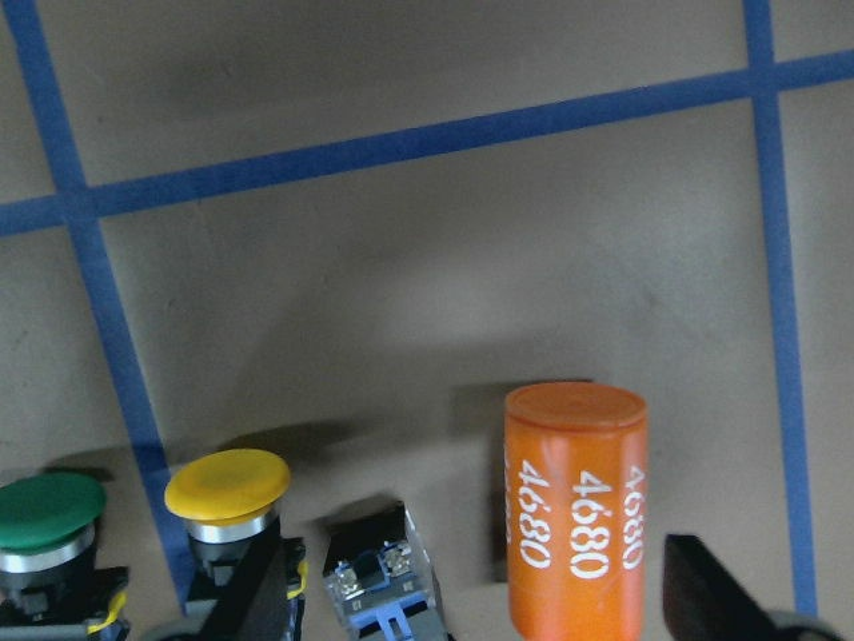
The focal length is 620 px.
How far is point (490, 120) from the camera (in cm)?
20.7
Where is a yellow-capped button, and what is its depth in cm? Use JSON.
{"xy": [228, 489], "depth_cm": 19.2}
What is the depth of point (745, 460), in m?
0.239
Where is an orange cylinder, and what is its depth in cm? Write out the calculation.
Pixel: (575, 500)
Edges: (506, 510), (646, 510)
Span in the image = 646 - 506 = 140 px
Physical span ≈ 4.5 cm
Depth = focal length · physical span / span in the image = 620 · 4.5 / 140 = 19.9 cm
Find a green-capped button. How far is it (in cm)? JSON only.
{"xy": [47, 508], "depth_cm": 19.2}
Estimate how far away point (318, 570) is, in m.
0.230
